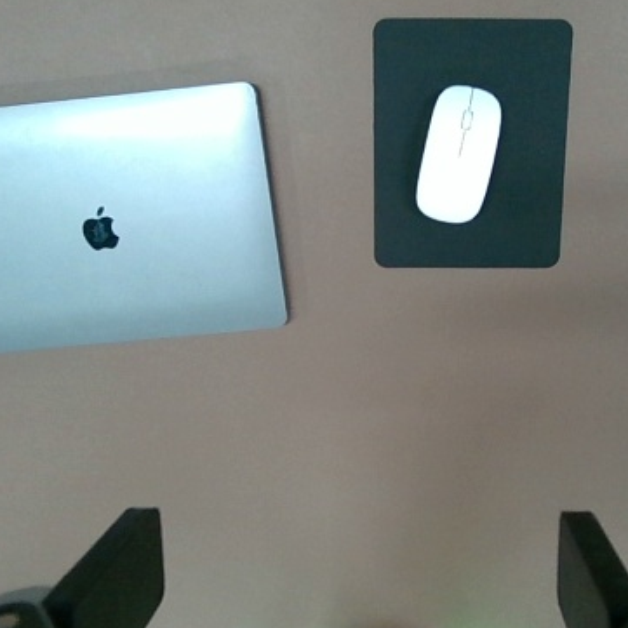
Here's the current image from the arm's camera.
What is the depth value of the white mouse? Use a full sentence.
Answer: The distance between the lens and the white mouse is 21.8 in.
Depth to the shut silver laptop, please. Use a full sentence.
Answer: Seen from the camera, the shut silver laptop lies at a depth of 23.0 in.
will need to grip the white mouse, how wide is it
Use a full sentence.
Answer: The white mouse is roughly 2.3 in across.
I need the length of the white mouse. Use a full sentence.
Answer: From one end to the other, the white mouse is roughly 4.4 in.
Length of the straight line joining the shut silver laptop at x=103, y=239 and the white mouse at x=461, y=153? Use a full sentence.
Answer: The shut silver laptop and the white mouse sit about 12.5 in from each other.
